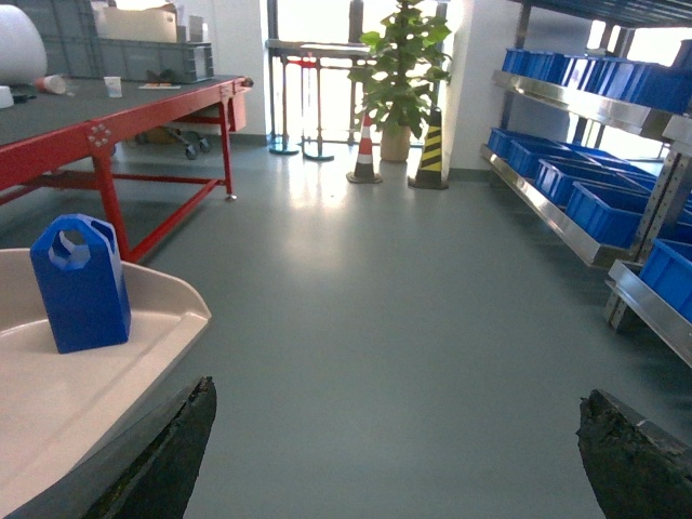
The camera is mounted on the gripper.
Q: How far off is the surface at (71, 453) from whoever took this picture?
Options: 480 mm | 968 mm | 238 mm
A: 238 mm
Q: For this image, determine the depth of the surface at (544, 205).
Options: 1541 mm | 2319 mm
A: 2319 mm
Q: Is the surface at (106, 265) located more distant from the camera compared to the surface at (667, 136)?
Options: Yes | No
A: No
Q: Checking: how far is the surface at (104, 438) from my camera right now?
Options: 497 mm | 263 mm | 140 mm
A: 263 mm
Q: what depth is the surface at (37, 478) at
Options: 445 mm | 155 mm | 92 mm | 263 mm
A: 263 mm
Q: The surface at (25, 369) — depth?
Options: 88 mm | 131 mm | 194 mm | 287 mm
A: 287 mm
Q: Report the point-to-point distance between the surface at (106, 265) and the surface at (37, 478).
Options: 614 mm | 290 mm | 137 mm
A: 137 mm
